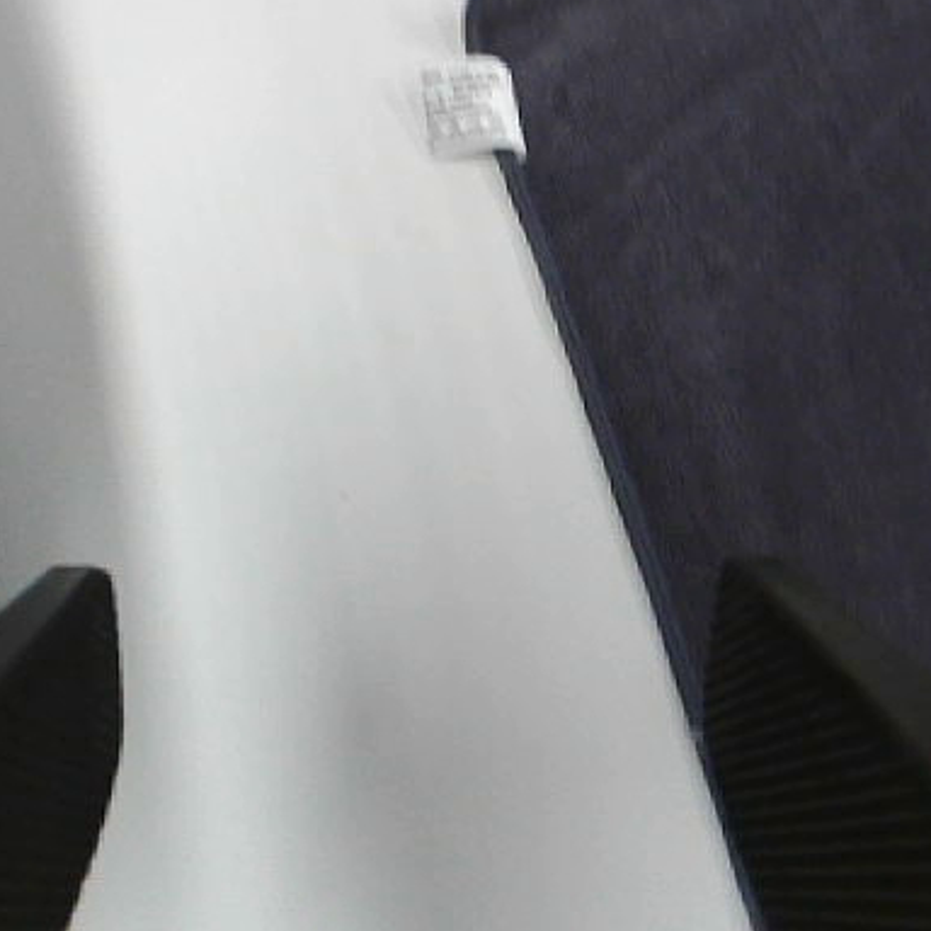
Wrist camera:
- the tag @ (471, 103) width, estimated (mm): 25
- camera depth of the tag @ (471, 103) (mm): 339
